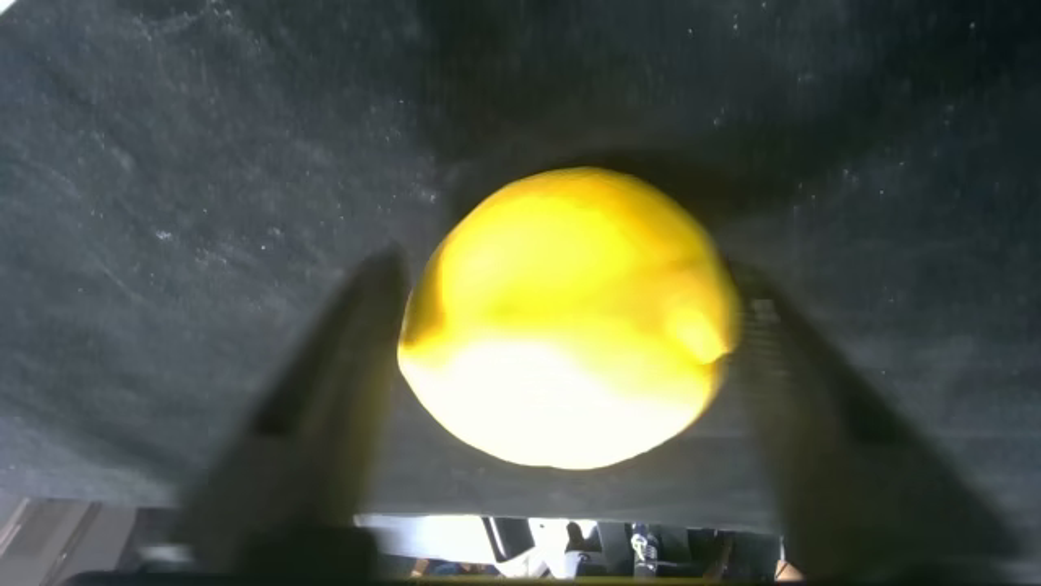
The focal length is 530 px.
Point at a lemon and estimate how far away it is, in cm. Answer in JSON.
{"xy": [570, 327], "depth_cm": 9.5}
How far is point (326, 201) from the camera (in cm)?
13.6
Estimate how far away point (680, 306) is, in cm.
9.7
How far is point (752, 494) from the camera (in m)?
0.255
